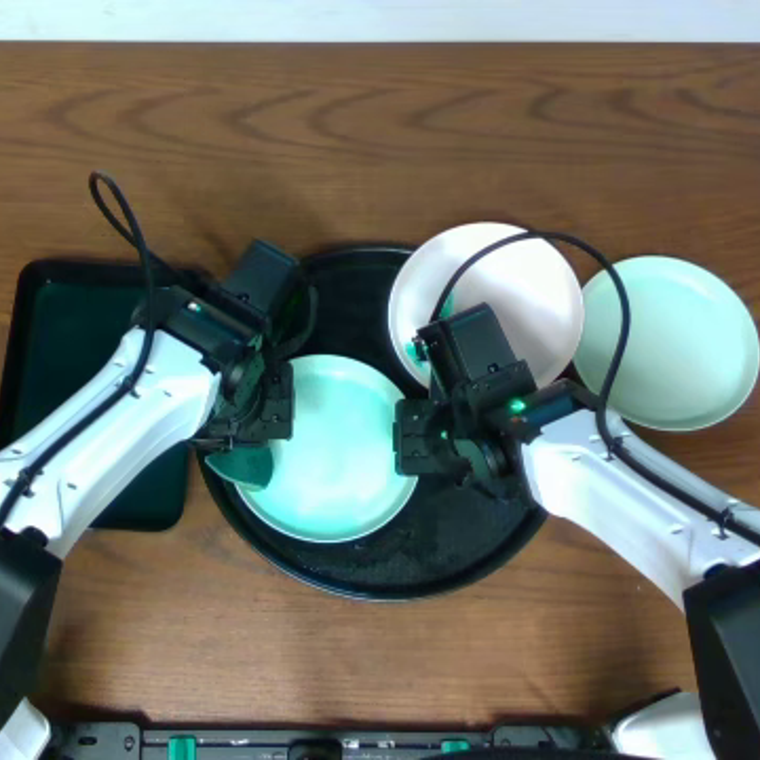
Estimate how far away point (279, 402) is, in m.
0.770
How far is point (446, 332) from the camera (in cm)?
71.1
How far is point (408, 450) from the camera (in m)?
0.814
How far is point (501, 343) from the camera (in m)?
0.703
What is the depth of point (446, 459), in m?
0.795
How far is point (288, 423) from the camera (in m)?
0.765
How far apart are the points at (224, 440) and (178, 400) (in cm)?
22.1
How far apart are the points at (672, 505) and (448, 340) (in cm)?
23.4
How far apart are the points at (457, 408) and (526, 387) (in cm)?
7.7
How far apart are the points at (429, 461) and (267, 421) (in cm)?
15.1
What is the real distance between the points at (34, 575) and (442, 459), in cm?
45.4
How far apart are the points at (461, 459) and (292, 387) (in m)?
0.146
